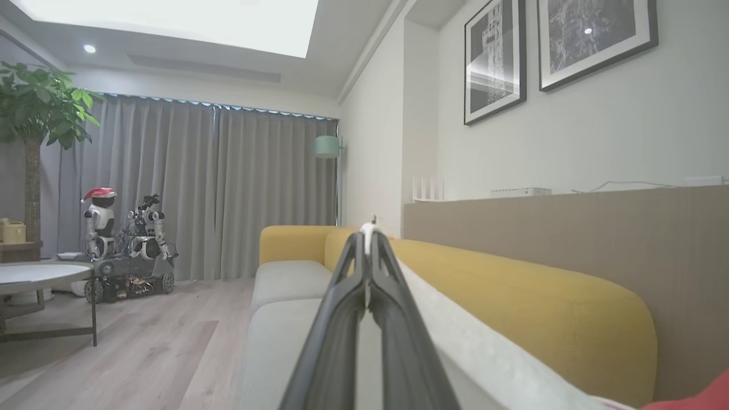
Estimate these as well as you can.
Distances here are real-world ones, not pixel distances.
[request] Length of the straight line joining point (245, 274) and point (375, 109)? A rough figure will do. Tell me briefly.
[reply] It's about 246cm.
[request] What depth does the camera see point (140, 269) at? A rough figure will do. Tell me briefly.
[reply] The camera is 258cm from point (140, 269).
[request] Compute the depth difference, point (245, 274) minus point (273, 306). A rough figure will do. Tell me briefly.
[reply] 203cm farther.
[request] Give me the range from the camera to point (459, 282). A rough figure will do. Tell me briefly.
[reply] 83cm from the camera.
